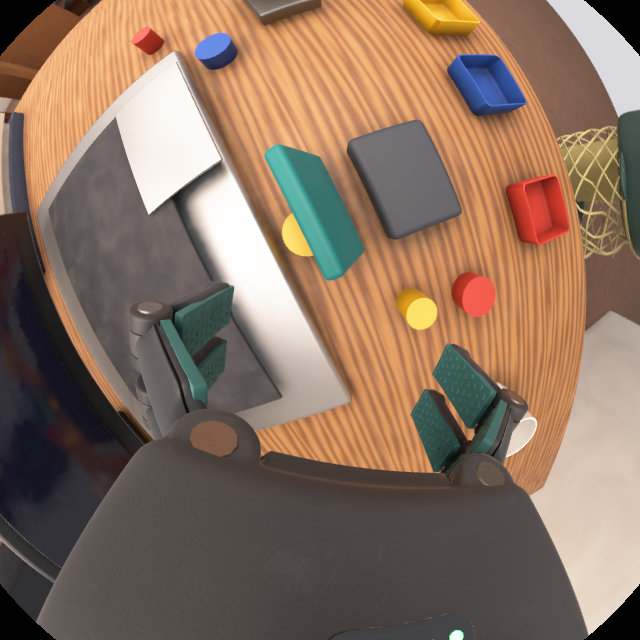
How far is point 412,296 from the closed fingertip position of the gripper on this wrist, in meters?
0.199

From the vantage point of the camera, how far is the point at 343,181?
27.7cm

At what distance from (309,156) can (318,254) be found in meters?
0.111

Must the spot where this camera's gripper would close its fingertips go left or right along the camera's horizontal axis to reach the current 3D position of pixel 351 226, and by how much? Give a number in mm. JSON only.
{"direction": "right", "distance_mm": 28}

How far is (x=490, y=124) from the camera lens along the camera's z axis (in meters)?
0.224

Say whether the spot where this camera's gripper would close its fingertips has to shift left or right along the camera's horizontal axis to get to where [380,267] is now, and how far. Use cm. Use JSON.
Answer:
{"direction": "right", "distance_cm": 7.2}

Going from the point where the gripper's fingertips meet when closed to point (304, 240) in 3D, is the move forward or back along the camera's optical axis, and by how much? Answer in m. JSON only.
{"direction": "forward", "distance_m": 0.146}

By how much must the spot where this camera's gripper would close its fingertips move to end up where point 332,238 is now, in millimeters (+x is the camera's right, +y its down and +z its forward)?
(4, -89, 76)

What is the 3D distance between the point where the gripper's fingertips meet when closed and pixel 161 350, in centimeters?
8.7

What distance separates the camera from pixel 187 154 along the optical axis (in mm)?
217

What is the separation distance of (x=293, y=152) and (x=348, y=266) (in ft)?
0.380

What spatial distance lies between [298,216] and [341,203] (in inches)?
3.39

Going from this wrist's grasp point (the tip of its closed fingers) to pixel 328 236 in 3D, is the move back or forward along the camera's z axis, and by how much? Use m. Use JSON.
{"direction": "forward", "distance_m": 0.070}

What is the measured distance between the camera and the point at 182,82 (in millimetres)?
177

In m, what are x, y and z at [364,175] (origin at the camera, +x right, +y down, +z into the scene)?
(0.049, -0.160, 0.242)

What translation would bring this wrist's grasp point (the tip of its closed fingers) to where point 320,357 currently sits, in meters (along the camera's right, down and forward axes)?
(-0.006, 0.030, 0.208)

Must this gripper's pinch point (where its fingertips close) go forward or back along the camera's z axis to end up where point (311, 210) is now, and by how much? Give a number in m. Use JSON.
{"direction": "forward", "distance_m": 0.061}

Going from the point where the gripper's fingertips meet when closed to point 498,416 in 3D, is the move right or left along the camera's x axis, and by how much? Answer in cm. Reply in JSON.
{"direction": "right", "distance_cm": 5.1}

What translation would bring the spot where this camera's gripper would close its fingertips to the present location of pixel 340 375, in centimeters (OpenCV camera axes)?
(2.3, 6.0, 22.7)

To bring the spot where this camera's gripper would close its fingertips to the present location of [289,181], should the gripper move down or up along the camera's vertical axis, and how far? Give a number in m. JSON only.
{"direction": "up", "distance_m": 0.132}
